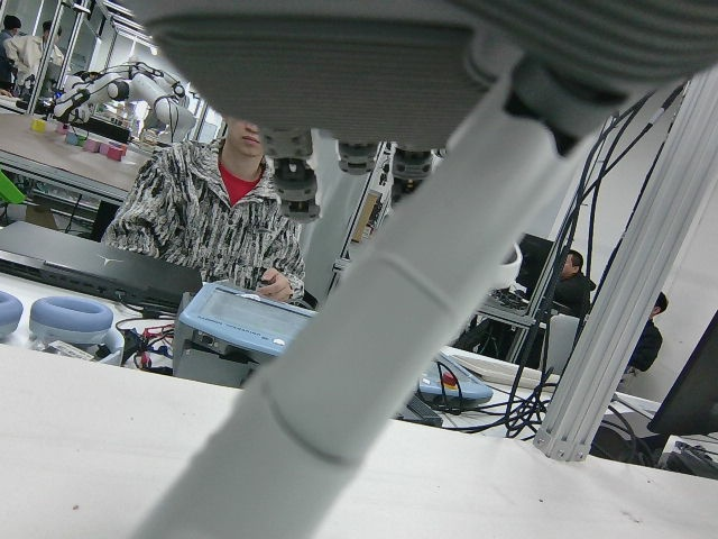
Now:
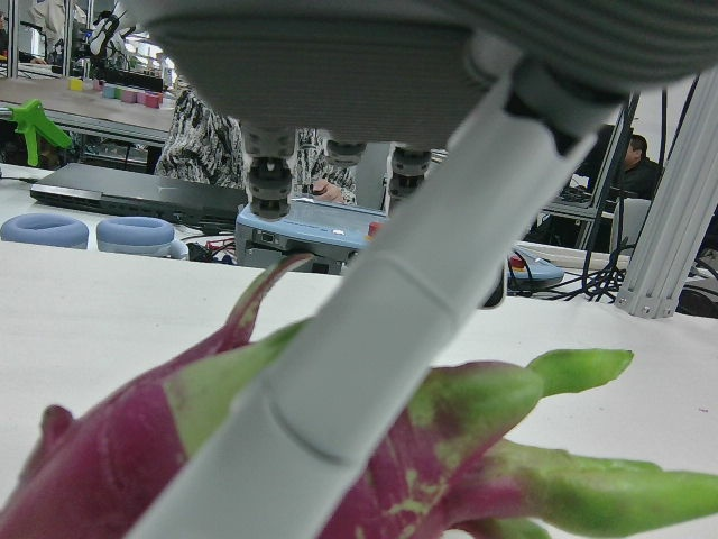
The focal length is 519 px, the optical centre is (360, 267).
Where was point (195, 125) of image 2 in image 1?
[154, 194]
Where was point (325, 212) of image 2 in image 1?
[269, 314]
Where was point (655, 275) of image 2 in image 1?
[571, 420]
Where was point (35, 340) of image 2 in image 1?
out of view
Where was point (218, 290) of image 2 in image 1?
[147, 408]
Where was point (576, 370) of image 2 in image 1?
out of view
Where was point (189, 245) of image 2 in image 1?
[125, 333]
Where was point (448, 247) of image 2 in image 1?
moved
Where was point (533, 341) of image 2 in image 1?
[451, 486]
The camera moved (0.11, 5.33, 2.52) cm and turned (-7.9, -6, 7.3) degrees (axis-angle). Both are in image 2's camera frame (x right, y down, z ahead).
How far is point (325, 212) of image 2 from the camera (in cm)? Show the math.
In image 1: (269, 314)
Lens distortion: small
With the camera's turn undone = (269, 314) rotated by (7.9, 6, -7.3) degrees = (326, 250)
Parallax in y = 250 - 212 = 38 px
Pixels from centre = 250 - 267 = -17 px
Depth = (focal length × move down - pixels from centre × move ahead) / parallax = (519 × 5.33 - (-17) × 2.52) / 38 = (2766.27 - (-42.84)) / 38 = 2809.11 / 38 = 73.9 cm
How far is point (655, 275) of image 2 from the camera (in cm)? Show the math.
In image 1: (571, 420)
Lens distortion: small
With the camera's turn undone = (571, 420) rotated by (7.9, 6, -7.3) degrees = (644, 319)
Parallax in y = 319 - 275 = 44 px
Pixels from centre = 319 - 267 = 52 px
Depth = (focal length × move down - pixels from centre × move ahead) / parallax = (519 × 5.33 - 52 × 2.52) / 44 = (2766.27 - 131.04) / 44 = 2635.23 / 44 = 59.9 cm
